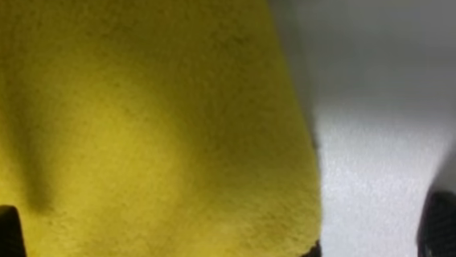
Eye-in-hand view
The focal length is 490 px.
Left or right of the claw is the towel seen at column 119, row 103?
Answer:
left
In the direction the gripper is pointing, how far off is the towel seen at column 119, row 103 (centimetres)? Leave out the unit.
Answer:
1.4
